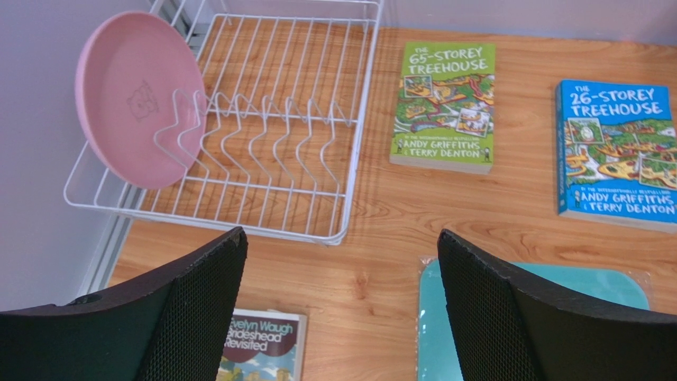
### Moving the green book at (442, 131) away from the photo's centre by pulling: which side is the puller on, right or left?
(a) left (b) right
b

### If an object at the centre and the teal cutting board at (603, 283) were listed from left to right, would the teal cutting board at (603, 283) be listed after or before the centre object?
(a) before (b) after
b

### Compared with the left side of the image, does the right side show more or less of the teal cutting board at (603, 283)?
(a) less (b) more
b

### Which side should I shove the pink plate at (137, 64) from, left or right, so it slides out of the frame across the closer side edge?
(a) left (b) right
b

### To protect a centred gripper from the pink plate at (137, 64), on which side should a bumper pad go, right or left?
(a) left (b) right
a

